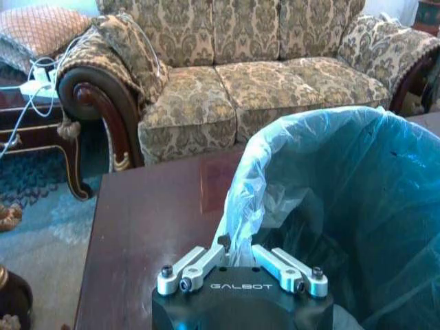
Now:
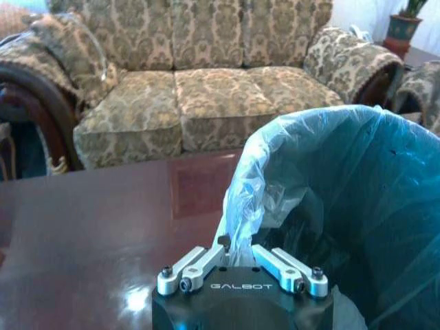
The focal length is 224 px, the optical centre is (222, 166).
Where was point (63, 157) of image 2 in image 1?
[127, 153]
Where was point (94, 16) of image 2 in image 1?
[142, 15]
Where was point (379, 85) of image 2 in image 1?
[421, 70]
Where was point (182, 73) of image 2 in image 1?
[224, 68]
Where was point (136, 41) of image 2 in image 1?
[180, 38]
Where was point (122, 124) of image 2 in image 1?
[183, 118]
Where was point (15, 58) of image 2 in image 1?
[91, 58]
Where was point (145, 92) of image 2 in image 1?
[197, 87]
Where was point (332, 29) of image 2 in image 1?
[366, 17]
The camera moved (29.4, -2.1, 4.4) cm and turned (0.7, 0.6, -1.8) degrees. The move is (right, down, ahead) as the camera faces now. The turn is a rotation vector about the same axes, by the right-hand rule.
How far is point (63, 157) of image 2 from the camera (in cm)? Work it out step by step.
Match in image 1: (127, 153)
Lens distortion: small
Corrected for the turn = (127, 153) rotated by (-0.7, -0.6, 1.8) degrees = (125, 153)
Parallax in x = 125 - 63 = 62 px
Pixels from centre = 125 - 222 = -97 px
Depth = (focal length * move right - pixels from centre * move ahead) / parallax = (224 * 29.4 - (-97) * 4.4) / 62 = (6585.6 - (-426.8)) / 62 = 7012.4 / 62 = 113.1 cm
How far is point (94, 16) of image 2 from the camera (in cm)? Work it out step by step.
Match in image 1: (142, 15)
Lens distortion: small, but non-square pixels can throw off triangulation
Estimated depth: about 138.4 cm
